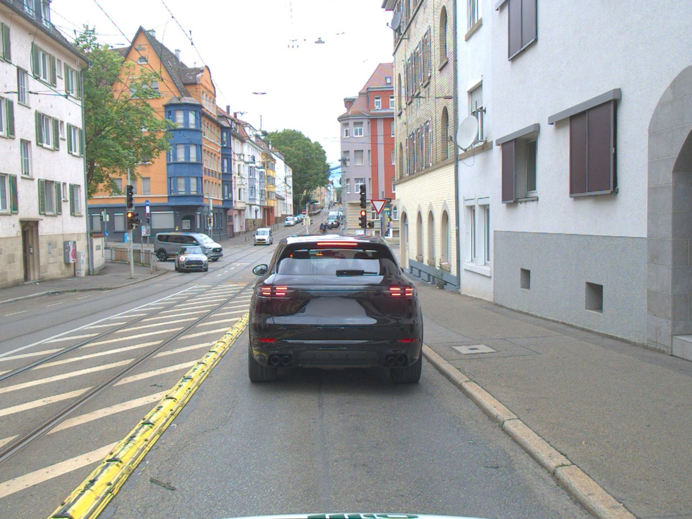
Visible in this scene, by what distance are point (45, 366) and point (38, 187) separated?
2375cm

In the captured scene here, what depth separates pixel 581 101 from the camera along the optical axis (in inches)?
446

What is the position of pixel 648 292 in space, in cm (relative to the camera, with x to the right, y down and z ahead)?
(397, 41, 928)

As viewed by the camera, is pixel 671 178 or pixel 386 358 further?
pixel 671 178

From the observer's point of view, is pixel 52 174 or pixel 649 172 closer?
pixel 649 172

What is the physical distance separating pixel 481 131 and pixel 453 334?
834 centimetres

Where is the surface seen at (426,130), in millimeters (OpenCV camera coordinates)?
(3055, -4687, 26665)

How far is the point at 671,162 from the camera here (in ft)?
28.1

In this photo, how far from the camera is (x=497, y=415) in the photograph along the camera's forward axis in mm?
6622

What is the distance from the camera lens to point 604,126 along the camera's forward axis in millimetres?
10233

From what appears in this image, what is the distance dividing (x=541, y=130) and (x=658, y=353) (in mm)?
5610

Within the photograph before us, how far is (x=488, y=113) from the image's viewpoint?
57.6 ft

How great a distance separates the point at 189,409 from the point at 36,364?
13.4 ft

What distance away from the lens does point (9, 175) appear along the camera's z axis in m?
27.8

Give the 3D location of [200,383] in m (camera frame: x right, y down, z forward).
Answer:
(-1.63, 1.32, 7.76)

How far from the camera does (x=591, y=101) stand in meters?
10.6

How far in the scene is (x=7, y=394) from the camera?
757 cm

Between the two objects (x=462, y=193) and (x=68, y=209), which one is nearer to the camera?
(x=462, y=193)

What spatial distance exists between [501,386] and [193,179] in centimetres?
6978

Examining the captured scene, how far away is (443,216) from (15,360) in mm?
16118

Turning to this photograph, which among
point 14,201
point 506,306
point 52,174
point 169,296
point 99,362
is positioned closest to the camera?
point 99,362

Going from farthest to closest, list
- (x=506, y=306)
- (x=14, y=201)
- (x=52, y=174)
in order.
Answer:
(x=52, y=174)
(x=14, y=201)
(x=506, y=306)

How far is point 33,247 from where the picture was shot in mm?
30402
